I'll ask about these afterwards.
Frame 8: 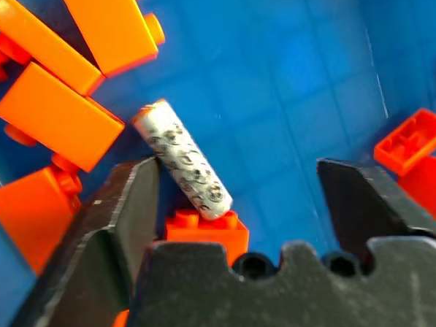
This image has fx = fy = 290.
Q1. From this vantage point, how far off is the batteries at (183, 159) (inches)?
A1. 4.0

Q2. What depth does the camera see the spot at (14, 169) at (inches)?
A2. 4.1

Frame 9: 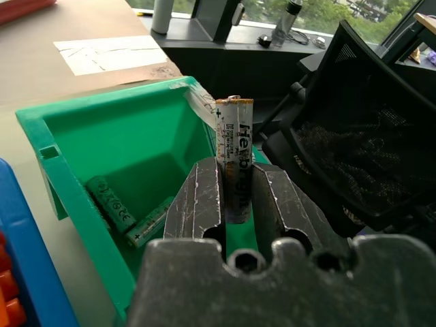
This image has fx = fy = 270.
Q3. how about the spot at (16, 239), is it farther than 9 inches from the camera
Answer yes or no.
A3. No.

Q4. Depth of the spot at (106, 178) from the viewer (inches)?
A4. 8.7

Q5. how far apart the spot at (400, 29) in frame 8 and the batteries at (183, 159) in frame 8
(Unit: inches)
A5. 4.8

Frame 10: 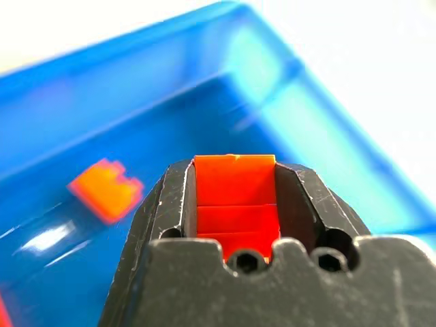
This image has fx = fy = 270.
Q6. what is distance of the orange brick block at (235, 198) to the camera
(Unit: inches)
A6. 3.9

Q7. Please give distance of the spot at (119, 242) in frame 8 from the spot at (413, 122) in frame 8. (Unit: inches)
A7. 6.0

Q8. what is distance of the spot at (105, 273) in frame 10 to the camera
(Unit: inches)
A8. 6.4

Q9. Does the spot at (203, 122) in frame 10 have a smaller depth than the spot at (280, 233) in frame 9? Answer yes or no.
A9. No.

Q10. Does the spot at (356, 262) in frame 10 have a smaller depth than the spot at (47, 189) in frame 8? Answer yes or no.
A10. Yes.

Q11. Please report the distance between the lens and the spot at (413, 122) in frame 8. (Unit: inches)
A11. 5.8

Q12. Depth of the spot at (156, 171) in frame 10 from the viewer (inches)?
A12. 7.3

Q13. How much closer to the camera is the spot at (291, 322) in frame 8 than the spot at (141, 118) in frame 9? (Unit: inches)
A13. 6.8

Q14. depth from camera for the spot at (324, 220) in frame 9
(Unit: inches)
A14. 2.6

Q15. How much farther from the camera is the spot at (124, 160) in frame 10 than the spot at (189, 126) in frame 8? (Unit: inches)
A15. 2.4

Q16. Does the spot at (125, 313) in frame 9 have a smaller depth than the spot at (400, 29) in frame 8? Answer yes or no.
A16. Yes.

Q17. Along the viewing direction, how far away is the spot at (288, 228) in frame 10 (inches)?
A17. 3.3

